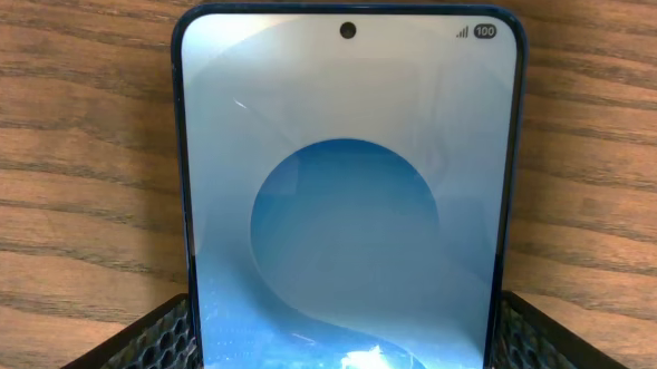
Input: Depth estimate for point x=309, y=177, please. Answer in a sentence.
Output: That's 8.1 centimetres.
Input: How far does point x=601, y=52 lie from the point of view of this shot? Tell me briefly.
Output: 8.8 centimetres from the camera.
Input: What's the range from the camera to point x=204, y=7? Answer in a sentence.
Output: Its depth is about 8.0 centimetres.
Input: What's the z-distance of point x=597, y=105 from the camera? Tell me briefly.
Output: Roughly 9.1 centimetres.
Input: Is point x=231, y=321 less than 5 centimetres out from the lens? Answer yes or no.
Output: No
